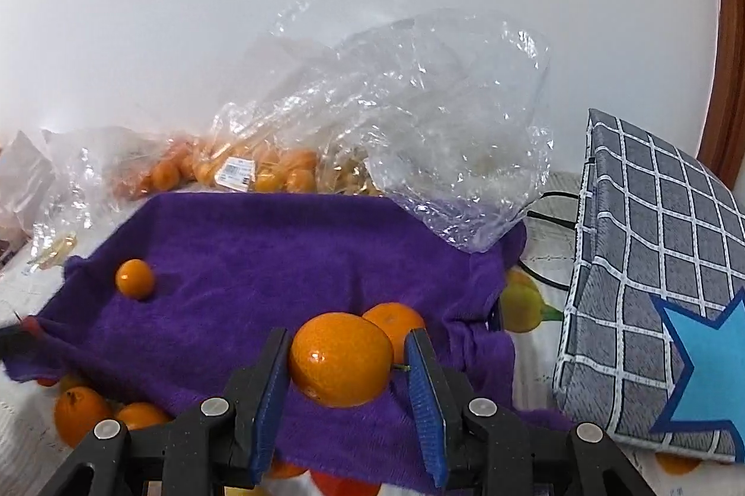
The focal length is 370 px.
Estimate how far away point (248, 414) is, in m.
0.073
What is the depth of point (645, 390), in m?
0.144
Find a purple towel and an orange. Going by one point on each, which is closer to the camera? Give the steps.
Purple towel: at (240, 266), depth: about 29.8 cm
Orange: at (339, 356), depth: about 10.4 cm
Comparison: 10.4 < 29.8
Closer: orange
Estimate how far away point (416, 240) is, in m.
0.292
